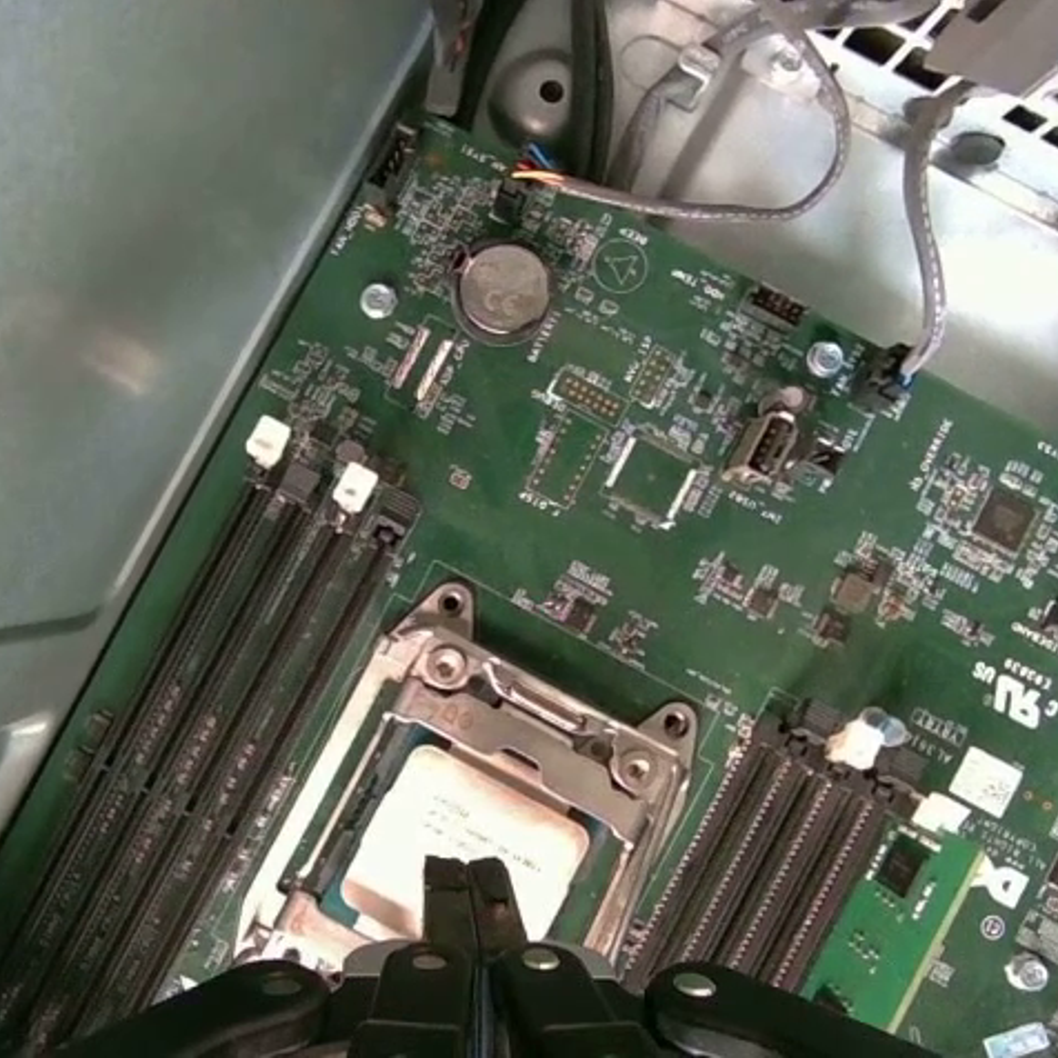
breadth of the chip at pixel (1005, 518)	1.2 cm
